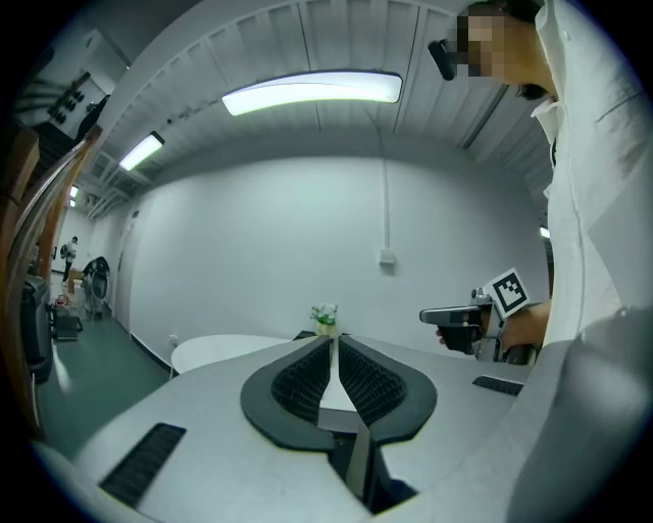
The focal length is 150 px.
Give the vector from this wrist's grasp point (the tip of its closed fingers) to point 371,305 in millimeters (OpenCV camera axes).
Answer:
(251, 221, 797)

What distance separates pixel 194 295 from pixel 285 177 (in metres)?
1.242

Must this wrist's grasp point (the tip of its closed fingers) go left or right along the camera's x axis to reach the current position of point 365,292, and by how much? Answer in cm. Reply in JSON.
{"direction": "right", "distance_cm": 21.5}

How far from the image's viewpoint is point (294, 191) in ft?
3.605

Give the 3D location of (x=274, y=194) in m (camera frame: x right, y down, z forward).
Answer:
(-0.426, -0.521, 1.112)

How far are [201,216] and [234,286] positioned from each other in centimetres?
79.8

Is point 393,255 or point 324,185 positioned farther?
point 324,185

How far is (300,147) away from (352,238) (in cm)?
97.8

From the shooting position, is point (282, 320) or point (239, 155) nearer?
point (282, 320)

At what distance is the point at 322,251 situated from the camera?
0.995 metres

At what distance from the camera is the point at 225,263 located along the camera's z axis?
1050 mm

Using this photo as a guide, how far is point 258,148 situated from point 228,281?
50.33 inches

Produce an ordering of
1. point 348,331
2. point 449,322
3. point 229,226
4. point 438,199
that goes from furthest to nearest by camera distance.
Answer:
point 229,226 → point 438,199 → point 348,331 → point 449,322

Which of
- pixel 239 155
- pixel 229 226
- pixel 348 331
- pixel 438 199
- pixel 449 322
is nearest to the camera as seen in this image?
pixel 449 322

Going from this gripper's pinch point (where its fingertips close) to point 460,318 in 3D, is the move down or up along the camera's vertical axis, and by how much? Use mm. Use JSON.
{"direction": "down", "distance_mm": 39}

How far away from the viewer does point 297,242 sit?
102.3 centimetres

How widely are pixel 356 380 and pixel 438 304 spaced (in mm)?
1061

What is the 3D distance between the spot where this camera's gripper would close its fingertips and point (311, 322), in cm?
88.3

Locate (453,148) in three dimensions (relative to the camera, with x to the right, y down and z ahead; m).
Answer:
(1.212, -1.104, 1.061)

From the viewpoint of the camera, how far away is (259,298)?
977mm

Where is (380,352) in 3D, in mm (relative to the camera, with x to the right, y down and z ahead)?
(30, 54, 81)

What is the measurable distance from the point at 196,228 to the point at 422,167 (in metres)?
2.054

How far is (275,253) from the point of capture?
1.023 m

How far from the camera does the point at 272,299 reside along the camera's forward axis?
96.9 centimetres

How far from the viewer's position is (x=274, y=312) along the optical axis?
95.3 cm

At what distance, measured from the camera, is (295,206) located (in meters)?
1.073

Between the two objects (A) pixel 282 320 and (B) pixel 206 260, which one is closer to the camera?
(A) pixel 282 320
